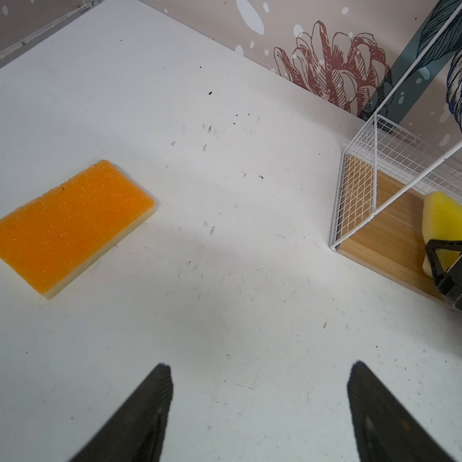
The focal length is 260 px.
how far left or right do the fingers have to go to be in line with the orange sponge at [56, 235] 16.6 cm left
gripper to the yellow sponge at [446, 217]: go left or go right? Right
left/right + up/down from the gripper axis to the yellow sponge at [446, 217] 26.6 cm right / 6.5 cm down
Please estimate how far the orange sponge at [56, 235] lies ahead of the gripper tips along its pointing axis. ~13.1 cm
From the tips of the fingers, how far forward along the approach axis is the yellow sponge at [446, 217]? ~26.4 cm
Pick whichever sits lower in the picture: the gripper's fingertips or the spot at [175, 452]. The spot at [175, 452]
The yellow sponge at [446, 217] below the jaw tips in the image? No
